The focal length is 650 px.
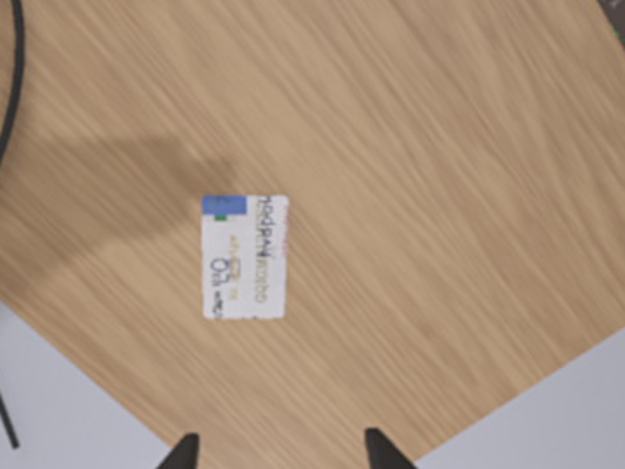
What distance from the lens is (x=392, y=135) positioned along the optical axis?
40.5 cm

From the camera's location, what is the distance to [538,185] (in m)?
0.427

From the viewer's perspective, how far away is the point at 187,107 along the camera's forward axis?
0.385 meters

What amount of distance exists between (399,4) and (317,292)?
18.3 cm

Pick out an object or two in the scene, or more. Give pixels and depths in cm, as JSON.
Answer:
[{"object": "card", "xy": [244, 255], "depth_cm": 42.2}]

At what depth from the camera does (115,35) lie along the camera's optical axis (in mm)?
366

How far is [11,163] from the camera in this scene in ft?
1.262

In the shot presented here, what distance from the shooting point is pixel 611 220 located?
0.442 metres

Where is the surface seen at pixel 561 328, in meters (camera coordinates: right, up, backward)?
(0.174, -0.066, -0.468)

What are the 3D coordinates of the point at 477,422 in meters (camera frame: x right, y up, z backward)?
(0.123, -0.141, -0.492)

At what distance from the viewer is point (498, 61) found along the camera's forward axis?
39.6 centimetres

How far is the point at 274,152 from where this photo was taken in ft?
1.313
